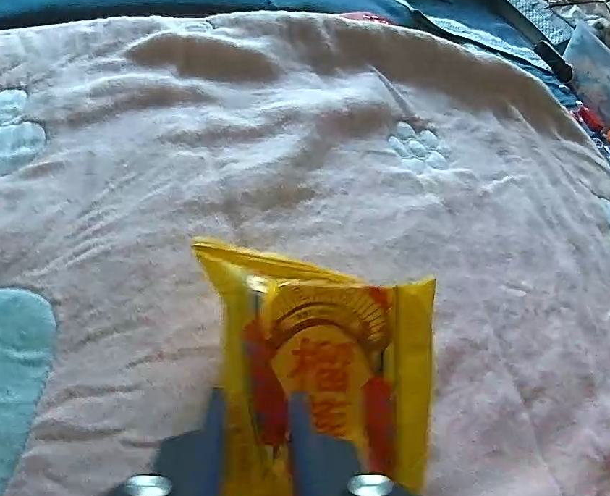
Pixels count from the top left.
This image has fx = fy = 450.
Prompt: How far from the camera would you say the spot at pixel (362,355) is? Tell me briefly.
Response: Maybe 5.0 inches.

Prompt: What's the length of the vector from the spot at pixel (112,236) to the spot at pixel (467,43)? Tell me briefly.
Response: Estimated: 56.8 inches.

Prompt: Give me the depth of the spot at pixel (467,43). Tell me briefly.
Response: It's about 50.6 inches away.

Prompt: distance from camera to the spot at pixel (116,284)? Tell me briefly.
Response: Around 6.0 inches.

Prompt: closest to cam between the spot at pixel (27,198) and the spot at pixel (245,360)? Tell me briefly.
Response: Pretty sure it's the spot at pixel (245,360).

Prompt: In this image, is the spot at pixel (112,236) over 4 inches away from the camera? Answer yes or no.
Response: yes

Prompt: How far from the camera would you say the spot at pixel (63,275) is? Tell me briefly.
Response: The depth is 5.8 inches.

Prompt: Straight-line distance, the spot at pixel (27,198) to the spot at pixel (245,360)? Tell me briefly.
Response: Straight line: 4.8 inches.

